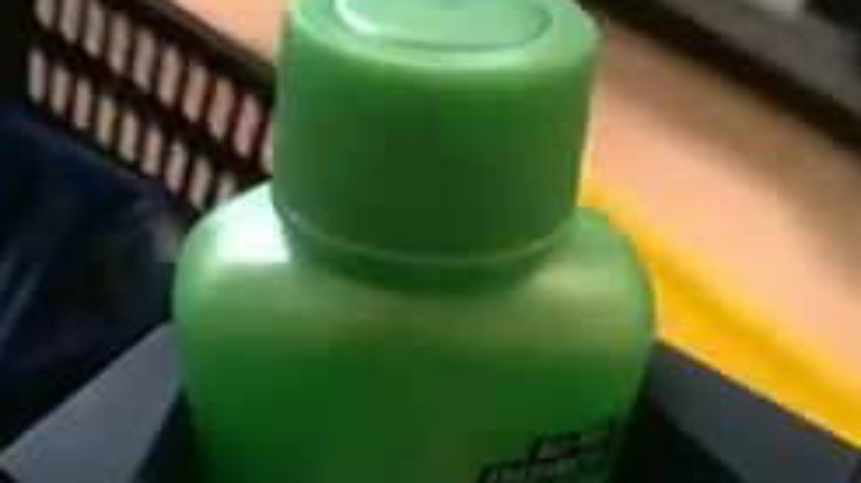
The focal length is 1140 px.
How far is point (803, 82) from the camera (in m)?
0.306
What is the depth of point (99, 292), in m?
0.243
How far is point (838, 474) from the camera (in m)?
0.072
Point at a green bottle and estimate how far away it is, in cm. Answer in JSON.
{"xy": [414, 285], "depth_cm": 7.6}
